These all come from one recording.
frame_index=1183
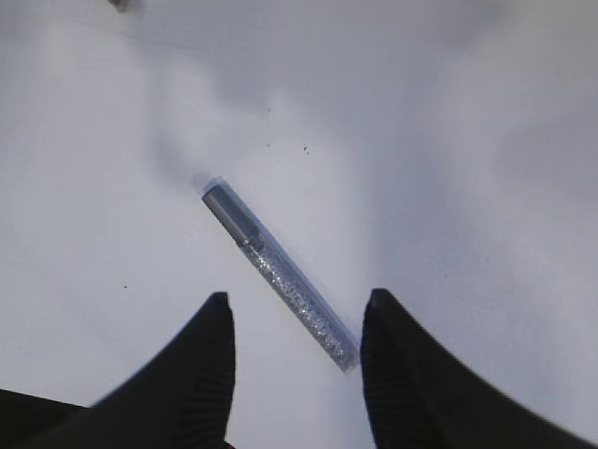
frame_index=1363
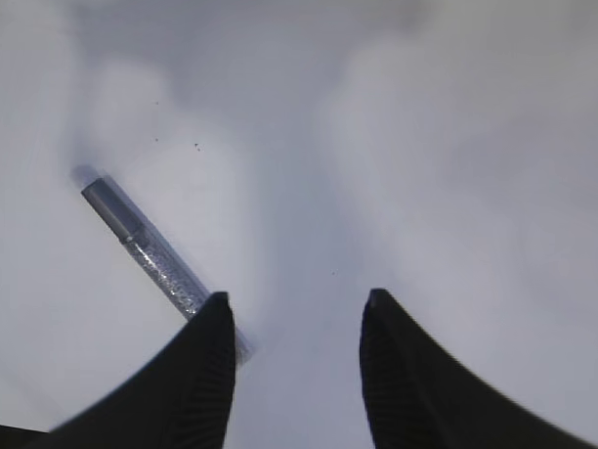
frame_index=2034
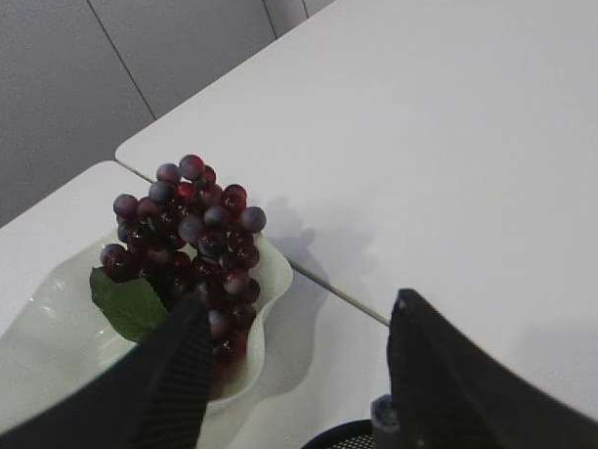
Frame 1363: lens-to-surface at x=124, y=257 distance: 25.2 centimeters
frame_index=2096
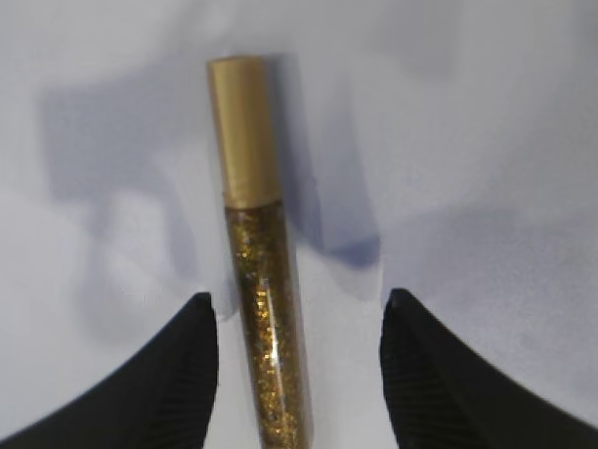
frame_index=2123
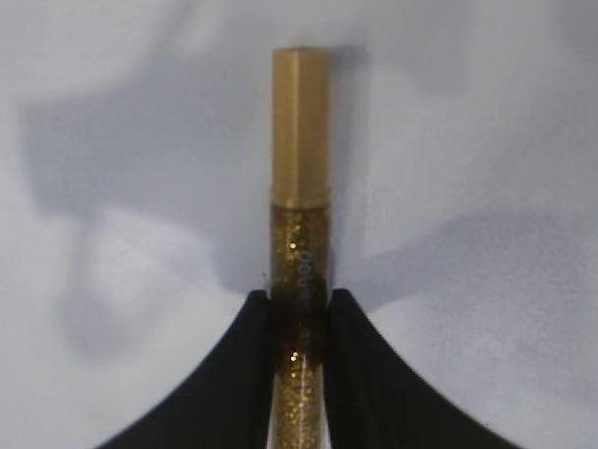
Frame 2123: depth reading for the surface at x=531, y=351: 13.1 centimeters
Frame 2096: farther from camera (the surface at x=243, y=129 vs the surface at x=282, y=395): the surface at x=282, y=395
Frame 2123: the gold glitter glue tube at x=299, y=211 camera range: 10.4 centimeters
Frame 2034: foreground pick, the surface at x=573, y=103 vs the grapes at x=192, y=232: the grapes at x=192, y=232
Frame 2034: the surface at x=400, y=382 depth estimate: 10.9 centimeters
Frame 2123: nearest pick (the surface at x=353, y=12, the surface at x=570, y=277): the surface at x=353, y=12
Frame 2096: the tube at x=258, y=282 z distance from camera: 11.5 centimeters
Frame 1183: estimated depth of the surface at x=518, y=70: 23.7 centimeters
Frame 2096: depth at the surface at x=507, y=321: 13.1 centimeters
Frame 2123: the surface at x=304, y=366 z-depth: 11.4 centimeters
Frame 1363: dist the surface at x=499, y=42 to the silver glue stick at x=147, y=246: 21.4 centimeters
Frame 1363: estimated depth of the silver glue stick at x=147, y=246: 24.2 centimeters
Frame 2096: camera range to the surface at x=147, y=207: 12.2 centimeters
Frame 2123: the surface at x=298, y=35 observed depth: 10.0 centimeters
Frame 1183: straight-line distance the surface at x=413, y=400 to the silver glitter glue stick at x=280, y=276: 17.8 centimeters
